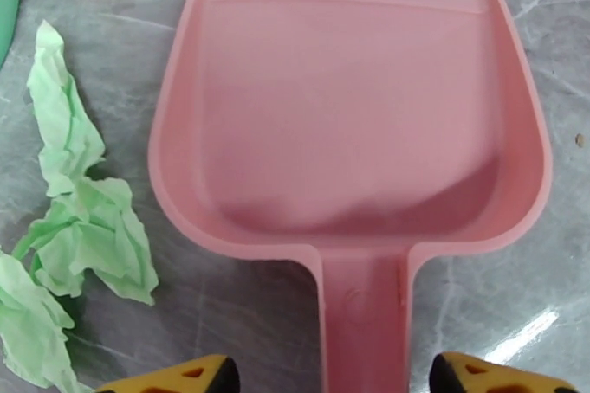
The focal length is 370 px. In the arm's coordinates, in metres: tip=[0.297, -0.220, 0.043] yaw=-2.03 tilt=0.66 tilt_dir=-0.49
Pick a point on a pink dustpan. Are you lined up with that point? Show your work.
Pink dustpan: pixel (347, 129)
Going straight down, the gripper lands at: (346, 368)
Offset right in the image ≈ 0.002 m
Offset up in the image ≈ 0.080 m
Image right, in the arm's axes = (cos(yaw), sin(yaw)) = (cos(-2.03), sin(-2.03)) = (-0.443, -0.896)
Image up, in the arm's axes = (-sin(yaw), cos(yaw)) = (0.896, -0.443)
Move = offset right × image right + offset up × image up = 0.002 × (-0.443, -0.896) + 0.080 × (0.896, -0.443) = (0.071, -0.037) m
New position = tip + move = (0.297, -0.220) + (0.071, -0.037) = (0.368, -0.257) m
Distance to move = √(0.071² + (-0.037)²) = 0.080 m
Lined up (within 0.02 m)? 0.080 ≥ 0.02, so no
